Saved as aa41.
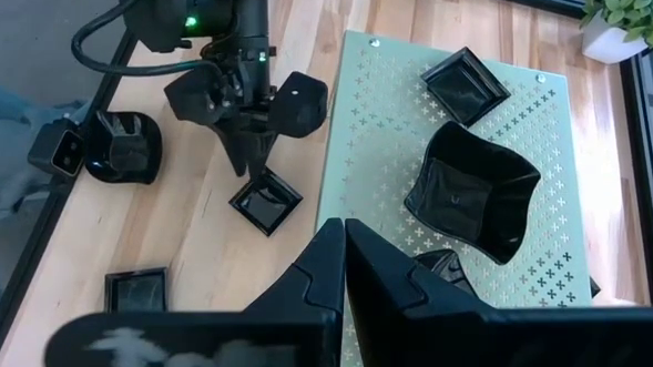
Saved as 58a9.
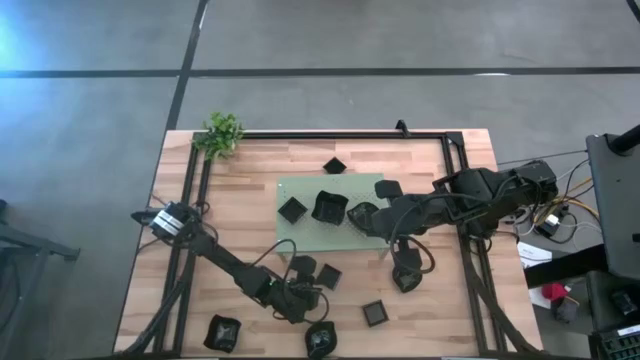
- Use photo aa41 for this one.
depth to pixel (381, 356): 7.3cm
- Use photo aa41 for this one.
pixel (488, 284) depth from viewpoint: 28.7cm
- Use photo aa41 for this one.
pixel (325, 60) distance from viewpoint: 50.8cm
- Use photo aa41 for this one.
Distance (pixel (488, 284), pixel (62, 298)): 41.0cm
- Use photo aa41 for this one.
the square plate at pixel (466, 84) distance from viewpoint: 32.8cm
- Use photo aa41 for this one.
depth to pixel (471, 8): 58.2cm
